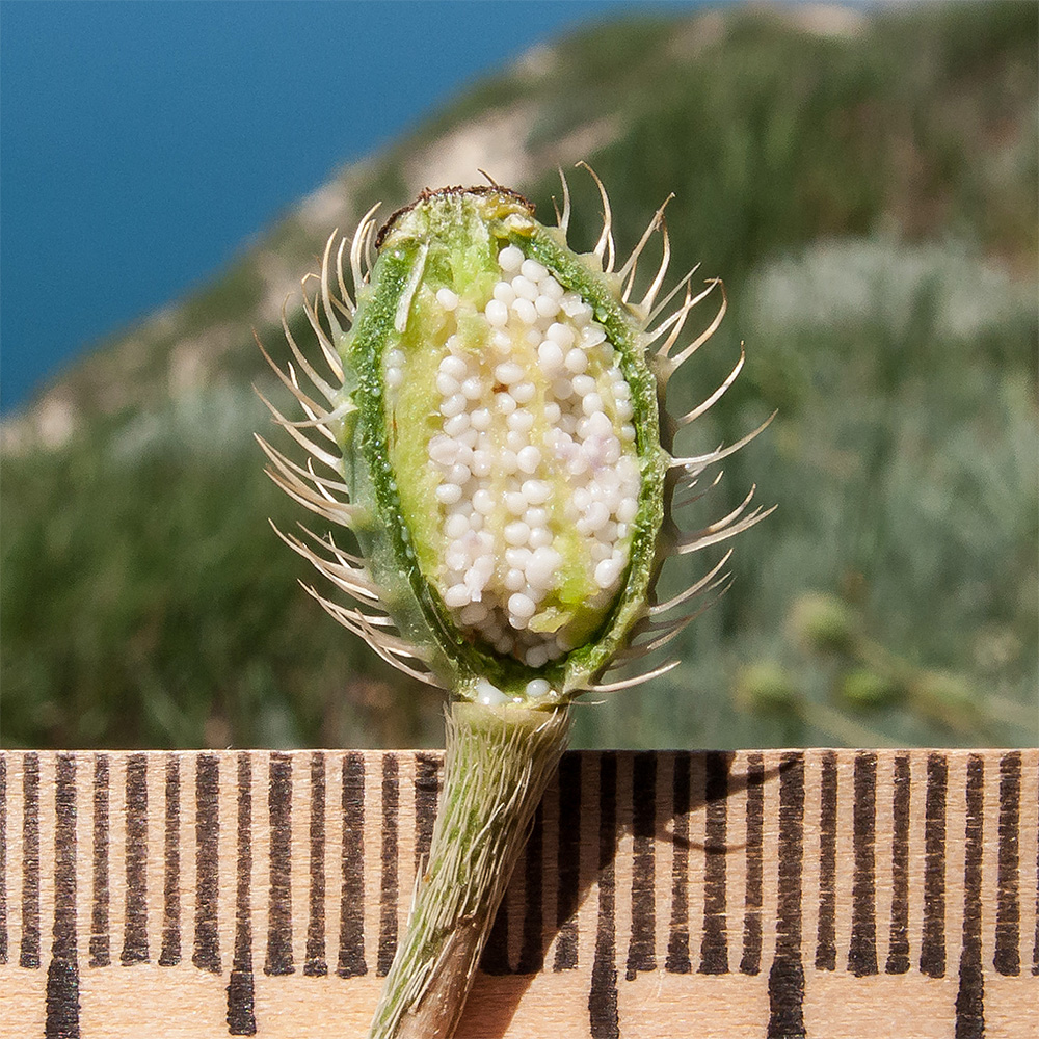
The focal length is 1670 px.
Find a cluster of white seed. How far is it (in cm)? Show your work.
Location: (529, 460)
Edges: (526, 663), (535, 261)
Apparent span = sqrt((535 - 526)**2 + (663 - 261)**2) = 402 px
Physical span ~ 1.1 cm
Depth = focal length * physical span / apparent span = 1670 * 1.1 / 402 = 4.6 cm
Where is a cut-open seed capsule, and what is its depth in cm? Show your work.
Location: (496, 444)
Edges: (467, 190), (525, 701)
Apparent span = sqrt((525 - 467)**2 + (701 - 190)**2) = 514 px
Physical span ~ 1.3 cm
Depth = focal length * physical span / apparent span = 1670 * 1.3 / 514 = 4.2 cm
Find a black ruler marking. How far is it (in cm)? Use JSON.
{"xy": [316, 873], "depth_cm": 5.0}
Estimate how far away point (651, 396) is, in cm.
4.4
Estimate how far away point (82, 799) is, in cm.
5.1
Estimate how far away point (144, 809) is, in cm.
5.1
